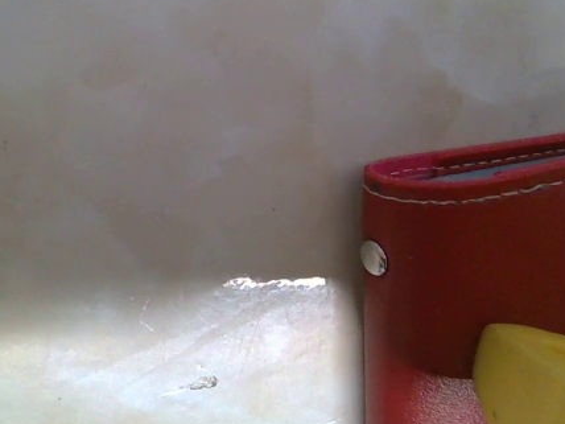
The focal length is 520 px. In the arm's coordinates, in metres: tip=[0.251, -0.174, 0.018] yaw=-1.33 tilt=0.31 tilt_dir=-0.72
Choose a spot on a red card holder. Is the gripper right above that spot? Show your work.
Red card holder: at (533, 245)
Where the gripper would land: (206, 320)
Gap right in the picture ~ 0.052 m
Gap up in the picture ~ 0.020 m
Picture right, in the arm's axes = (cos(yaw), sin(yaw)) = (cos(-1.33), sin(-1.33)) = (0.238, -0.971)
Picture up, in the arm's axes = (-sin(yaw), cos(yaw)) = (0.971, 0.238)
Move = gap right * picture right + gap up * picture up = 0.052 * (0.238, -0.971) + 0.020 * (0.971, 0.238) = (0.032, -0.046) m
Target = tip + move = (0.251, -0.174) + (0.032, -0.046) = (0.283, -0.220) m
Distance to move = sqrt(0.032**2 + (-0.046)**2) = 0.056 m
Lined up (within 0.02 m)? 0.056 >= 0.02, so no
